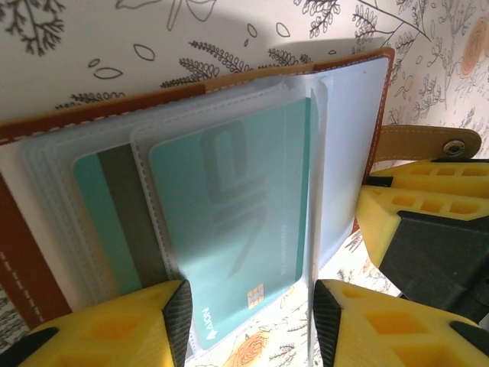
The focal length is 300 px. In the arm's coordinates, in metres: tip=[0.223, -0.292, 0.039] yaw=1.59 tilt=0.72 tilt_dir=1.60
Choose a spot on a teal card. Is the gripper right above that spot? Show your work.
Teal card: at (228, 214)
Going straight down, the gripper lands at: (231, 274)
Gap right in the picture ≈ -0.001 m
Gap up in the picture ≈ 0.024 m
Picture right, in the arm's axes = (cos(yaw), sin(yaw)) = (cos(1.59), sin(1.59)) = (-0.019, 1.000)
Picture up, in the arm's axes = (-sin(yaw), cos(yaw)) = (-1.000, -0.019)
Move = gap right * picture right + gap up * picture up = -0.001 * (-0.019, 1.000) + 0.024 * (-1.000, -0.019) = (-0.024, -0.001) m
New position = tip + move = (0.223, -0.292) + (-0.024, -0.001) = (0.199, -0.293) m
Distance to move = sqrt((-0.024)^2 + (-0.001)^2) = 0.024 m
Lined up (within 0.02 m)? 0.024 >= 0.02, so no
